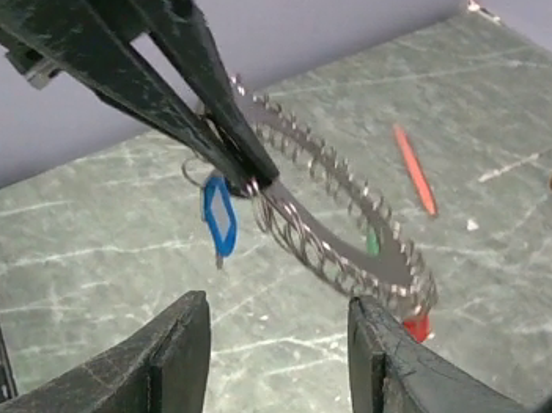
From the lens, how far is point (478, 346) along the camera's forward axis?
1.651 feet

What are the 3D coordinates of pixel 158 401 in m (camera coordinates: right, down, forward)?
(-0.017, 0.029, 0.092)

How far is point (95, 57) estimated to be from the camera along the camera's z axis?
0.190 metres

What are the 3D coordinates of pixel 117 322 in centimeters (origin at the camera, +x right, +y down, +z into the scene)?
(-14.2, 10.5, 55.7)

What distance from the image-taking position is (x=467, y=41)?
2.709 ft

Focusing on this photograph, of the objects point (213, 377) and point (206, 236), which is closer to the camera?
point (213, 377)

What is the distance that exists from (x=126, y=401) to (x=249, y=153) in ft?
0.519

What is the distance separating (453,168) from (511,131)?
96 mm

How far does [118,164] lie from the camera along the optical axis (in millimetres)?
713

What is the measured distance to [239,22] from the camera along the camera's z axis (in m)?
0.764

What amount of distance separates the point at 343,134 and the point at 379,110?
0.060 meters

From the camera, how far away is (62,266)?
0.612m

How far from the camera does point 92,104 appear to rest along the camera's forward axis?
0.739 m

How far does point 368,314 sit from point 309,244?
11.5 centimetres

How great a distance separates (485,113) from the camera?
71.5 centimetres

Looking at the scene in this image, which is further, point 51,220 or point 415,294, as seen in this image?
point 51,220

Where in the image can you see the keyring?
(335, 192)

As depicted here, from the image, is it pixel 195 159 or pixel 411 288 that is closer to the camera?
pixel 411 288

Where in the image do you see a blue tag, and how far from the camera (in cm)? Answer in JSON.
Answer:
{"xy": [216, 212], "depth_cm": 28.3}
